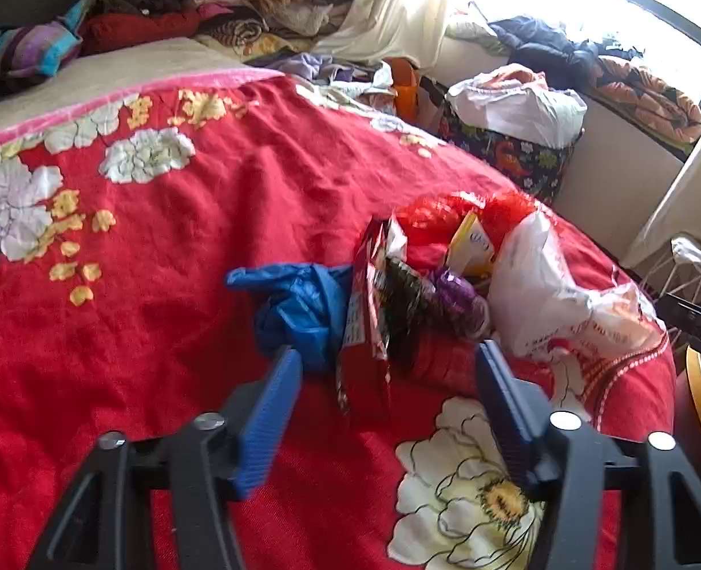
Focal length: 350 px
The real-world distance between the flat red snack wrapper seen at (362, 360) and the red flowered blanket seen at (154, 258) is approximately 156 mm.
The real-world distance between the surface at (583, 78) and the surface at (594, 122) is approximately 194 mm.
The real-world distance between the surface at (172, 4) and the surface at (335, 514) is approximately 1636 mm.
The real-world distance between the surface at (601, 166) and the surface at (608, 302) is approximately 1363 mm.
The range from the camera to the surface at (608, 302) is 203 mm.
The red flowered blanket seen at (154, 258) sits 208 mm from the camera.
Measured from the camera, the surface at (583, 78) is 1011 mm away.
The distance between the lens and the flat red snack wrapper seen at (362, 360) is 147 mm.
